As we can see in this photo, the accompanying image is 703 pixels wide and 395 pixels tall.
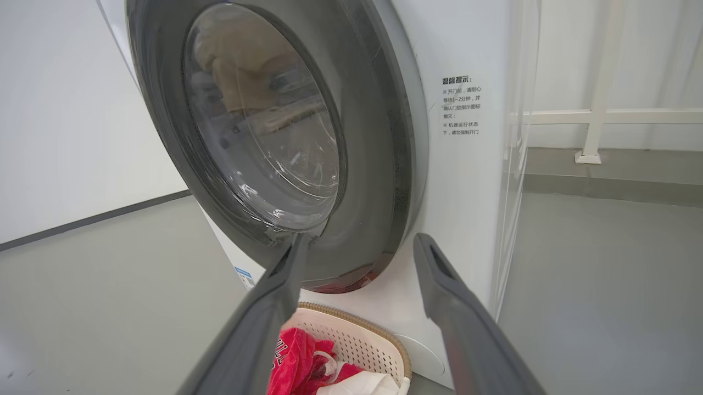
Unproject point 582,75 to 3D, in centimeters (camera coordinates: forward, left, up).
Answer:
(85.0, -75.4, 39.0)

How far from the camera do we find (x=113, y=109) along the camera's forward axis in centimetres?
123.0

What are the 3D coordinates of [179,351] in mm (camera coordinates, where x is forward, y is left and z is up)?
(669, 430, -393)

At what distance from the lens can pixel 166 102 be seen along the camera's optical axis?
43.4 cm

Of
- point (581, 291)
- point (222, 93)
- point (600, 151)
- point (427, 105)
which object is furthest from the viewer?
point (600, 151)

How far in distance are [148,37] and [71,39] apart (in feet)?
4.078

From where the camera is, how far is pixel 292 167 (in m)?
0.460

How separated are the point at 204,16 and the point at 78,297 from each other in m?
1.167

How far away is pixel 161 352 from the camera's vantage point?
2.223 ft

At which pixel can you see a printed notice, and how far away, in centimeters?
[461,106], 22.8 centimeters

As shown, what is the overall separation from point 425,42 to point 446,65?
0.082 feet

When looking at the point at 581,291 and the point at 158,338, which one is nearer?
the point at 581,291

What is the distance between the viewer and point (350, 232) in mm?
331

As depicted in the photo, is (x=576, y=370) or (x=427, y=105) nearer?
(x=427, y=105)

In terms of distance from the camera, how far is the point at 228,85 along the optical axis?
0.412 m

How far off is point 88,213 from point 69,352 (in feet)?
2.680

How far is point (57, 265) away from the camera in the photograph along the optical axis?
1143 mm

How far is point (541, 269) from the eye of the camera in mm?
657
